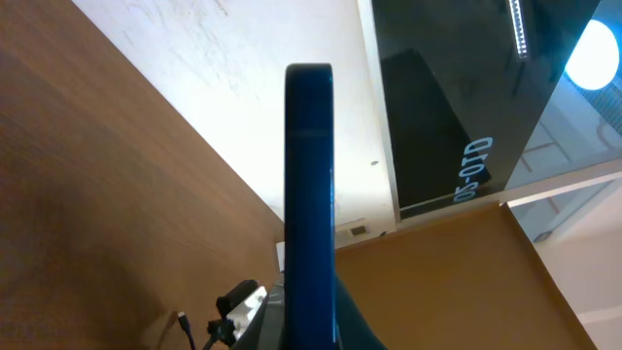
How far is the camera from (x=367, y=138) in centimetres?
76.7

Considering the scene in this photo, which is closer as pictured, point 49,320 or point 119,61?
point 49,320

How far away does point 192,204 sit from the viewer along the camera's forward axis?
1.766 ft

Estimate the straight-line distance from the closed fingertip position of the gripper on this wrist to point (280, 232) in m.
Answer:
0.889

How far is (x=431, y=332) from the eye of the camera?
1.068 m

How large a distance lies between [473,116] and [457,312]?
67.6 cm

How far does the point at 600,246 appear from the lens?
2034 millimetres

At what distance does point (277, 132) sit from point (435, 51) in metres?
0.364

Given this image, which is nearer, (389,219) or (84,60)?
(84,60)

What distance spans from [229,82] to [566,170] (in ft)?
4.331

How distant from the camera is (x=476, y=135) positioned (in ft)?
2.972

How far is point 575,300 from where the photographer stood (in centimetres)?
197.6

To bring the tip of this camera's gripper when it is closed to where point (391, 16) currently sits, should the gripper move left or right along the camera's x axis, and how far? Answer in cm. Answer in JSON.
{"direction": "right", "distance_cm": 13.9}

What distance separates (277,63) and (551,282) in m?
1.133

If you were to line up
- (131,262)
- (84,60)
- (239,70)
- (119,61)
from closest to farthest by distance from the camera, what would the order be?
(131,262), (84,60), (119,61), (239,70)

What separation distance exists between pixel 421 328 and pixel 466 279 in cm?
23.6

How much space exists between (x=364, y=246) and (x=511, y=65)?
2.749ft

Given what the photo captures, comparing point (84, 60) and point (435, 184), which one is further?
point (435, 184)

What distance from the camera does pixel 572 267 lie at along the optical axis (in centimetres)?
203.9

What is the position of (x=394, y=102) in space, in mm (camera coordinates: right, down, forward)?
(188, -167, 721)

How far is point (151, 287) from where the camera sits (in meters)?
0.386

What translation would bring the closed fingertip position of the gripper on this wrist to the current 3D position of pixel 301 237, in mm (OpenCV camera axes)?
(-1, -21, -28)

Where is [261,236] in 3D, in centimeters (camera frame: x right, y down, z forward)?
(-12.6, 15.5, 80.3)

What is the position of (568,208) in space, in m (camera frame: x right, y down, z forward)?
(1.451, 0.185, 1.769)

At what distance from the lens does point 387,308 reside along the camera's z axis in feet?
3.778

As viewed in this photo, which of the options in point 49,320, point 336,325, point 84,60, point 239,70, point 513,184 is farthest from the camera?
point 513,184

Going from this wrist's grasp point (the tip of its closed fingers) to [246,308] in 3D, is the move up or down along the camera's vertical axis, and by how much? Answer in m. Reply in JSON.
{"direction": "down", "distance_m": 0.094}
